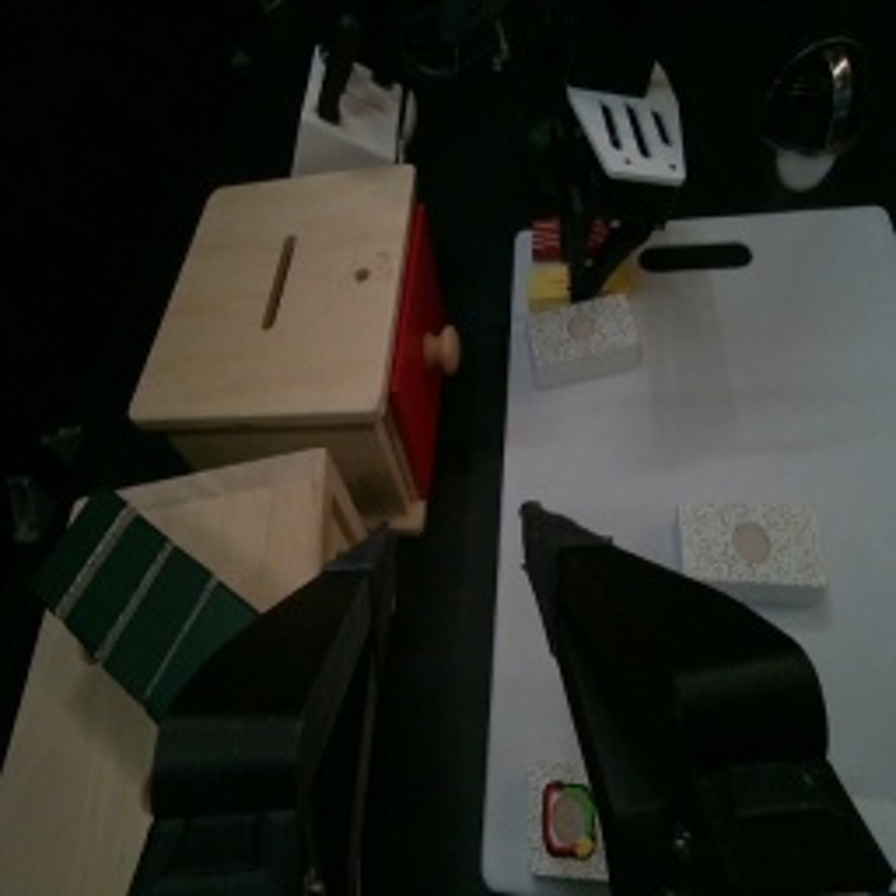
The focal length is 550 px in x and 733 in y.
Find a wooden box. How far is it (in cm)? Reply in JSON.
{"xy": [302, 313], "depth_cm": 30.1}
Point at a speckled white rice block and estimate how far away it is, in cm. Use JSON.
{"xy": [750, 551], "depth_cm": 28.7}
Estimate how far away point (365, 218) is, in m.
0.324
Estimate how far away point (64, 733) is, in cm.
20.4
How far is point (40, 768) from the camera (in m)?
0.201
